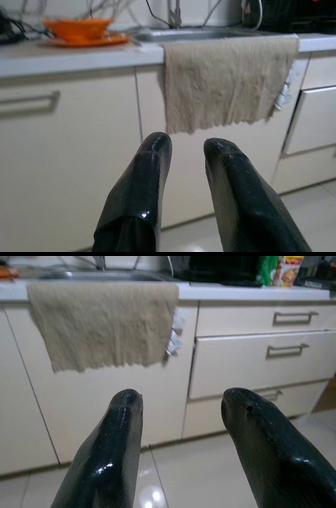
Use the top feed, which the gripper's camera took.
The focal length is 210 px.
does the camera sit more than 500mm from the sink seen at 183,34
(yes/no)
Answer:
yes
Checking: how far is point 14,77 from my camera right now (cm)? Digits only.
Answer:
46.4
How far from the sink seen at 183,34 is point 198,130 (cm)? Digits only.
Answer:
51.0
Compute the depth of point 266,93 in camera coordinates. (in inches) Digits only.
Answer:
26.4
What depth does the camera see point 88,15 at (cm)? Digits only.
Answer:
90.8
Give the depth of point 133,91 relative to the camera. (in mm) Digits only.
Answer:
559
